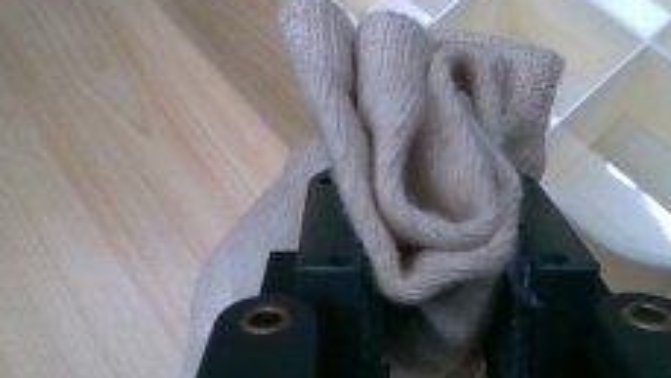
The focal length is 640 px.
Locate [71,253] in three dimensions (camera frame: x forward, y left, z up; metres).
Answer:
(0.283, 0.114, -0.028)

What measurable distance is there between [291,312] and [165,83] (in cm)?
25.3

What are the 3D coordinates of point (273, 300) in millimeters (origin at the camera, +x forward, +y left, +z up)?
(71, 7, -12)

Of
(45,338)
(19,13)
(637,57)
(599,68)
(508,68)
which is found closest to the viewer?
(508,68)

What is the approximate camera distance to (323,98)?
7.9 centimetres

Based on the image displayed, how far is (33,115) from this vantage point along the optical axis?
318 mm

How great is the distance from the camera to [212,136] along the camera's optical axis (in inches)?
11.19

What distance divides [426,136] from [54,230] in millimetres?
251

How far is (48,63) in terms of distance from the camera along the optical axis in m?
0.328

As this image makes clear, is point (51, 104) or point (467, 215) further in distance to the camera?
point (51, 104)

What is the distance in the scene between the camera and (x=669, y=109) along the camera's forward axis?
0.208m

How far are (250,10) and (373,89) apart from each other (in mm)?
242

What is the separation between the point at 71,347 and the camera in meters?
0.266

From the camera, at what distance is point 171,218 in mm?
275

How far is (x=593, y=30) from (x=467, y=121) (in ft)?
0.521

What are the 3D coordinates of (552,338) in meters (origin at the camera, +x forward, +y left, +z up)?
(0.071, -0.025, -0.017)

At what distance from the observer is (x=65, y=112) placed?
0.313m

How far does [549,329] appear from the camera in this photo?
2.80 inches

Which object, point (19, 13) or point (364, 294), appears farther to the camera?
point (19, 13)

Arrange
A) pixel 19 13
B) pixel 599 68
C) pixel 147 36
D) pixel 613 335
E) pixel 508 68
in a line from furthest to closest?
1. pixel 19 13
2. pixel 147 36
3. pixel 599 68
4. pixel 508 68
5. pixel 613 335

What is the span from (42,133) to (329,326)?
28.1cm

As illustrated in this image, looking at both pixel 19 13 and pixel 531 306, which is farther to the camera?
pixel 19 13
